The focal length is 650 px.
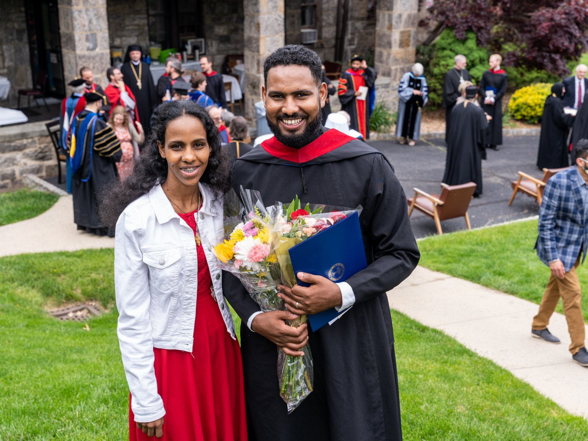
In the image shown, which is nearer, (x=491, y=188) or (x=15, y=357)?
(x=15, y=357)

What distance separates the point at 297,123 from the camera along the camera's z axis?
2678 mm

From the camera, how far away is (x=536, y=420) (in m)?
4.54

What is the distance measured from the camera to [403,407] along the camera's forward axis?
452 cm

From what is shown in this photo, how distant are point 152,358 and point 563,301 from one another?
451 cm

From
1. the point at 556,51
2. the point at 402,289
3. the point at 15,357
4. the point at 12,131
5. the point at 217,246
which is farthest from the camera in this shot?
the point at 556,51

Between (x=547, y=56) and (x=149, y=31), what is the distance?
10572mm

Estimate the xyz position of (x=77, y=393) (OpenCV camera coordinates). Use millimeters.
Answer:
(-1496, 1193, 4530)

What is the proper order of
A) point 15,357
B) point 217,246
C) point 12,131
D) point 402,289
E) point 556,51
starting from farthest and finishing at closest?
point 556,51 > point 12,131 > point 402,289 > point 15,357 > point 217,246

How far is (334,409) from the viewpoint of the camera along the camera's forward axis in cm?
269

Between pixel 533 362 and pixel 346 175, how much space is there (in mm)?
4169

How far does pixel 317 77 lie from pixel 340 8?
17.9 meters

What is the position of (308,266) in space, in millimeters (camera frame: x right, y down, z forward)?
(53, 172, 2455)

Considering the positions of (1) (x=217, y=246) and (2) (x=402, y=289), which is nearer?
(1) (x=217, y=246)

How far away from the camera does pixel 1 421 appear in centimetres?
404

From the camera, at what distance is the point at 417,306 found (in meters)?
7.14

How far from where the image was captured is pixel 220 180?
2.83 m

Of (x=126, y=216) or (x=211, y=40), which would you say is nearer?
(x=126, y=216)

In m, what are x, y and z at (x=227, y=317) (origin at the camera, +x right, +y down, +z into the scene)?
(-0.30, 0.43, 2.91)

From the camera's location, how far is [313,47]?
1998 centimetres

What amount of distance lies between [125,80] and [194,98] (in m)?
2.92

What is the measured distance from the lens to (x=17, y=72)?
15.5 meters

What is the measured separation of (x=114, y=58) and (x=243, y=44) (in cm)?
415
